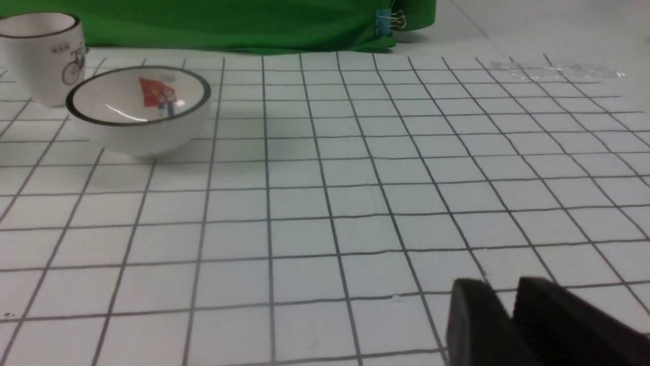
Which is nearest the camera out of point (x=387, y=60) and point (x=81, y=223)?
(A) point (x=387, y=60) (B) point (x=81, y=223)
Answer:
(B) point (x=81, y=223)
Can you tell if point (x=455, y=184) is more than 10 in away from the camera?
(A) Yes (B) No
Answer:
(A) Yes
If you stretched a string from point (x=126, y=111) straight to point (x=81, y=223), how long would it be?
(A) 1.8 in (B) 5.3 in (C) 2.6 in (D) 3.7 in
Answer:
(B) 5.3 in
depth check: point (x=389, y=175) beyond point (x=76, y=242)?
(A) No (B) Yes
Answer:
(B) Yes
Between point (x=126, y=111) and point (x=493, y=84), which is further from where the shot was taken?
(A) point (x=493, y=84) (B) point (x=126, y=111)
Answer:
(A) point (x=493, y=84)
